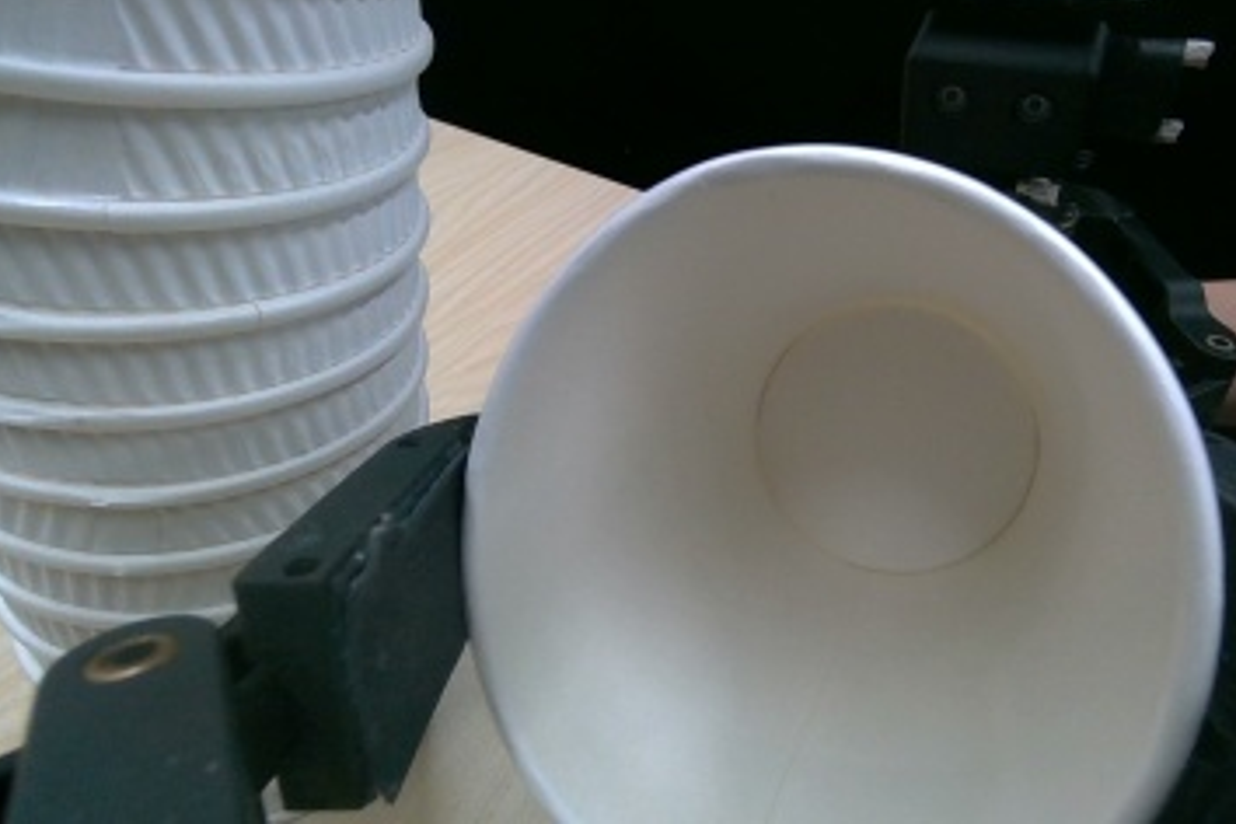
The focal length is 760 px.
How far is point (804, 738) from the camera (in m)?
0.086
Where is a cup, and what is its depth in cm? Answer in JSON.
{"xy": [846, 511], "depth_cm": 10.8}
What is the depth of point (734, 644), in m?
0.095
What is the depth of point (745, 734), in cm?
8.6
